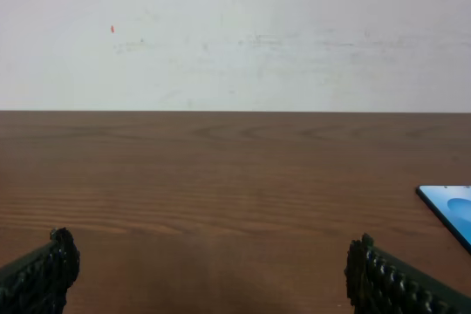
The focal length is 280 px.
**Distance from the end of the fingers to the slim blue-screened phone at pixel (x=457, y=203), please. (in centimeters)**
about 39.8 centimeters

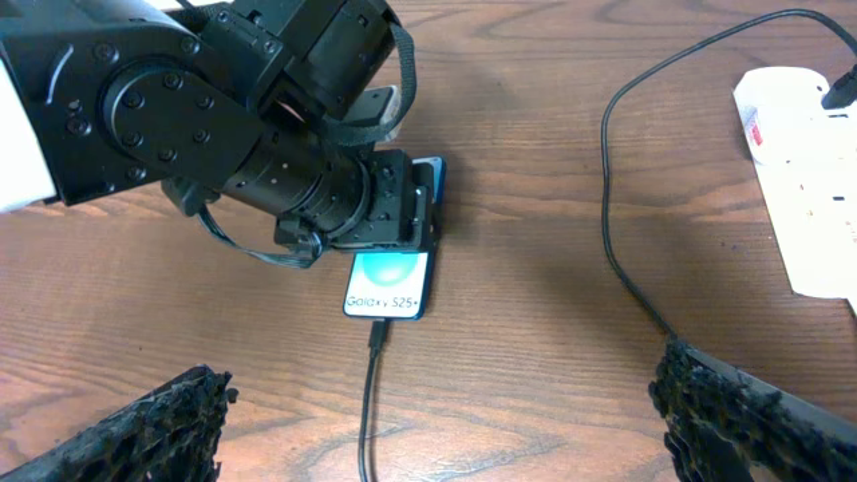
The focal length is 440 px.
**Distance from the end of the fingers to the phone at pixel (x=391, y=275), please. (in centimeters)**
about 26.7 centimeters

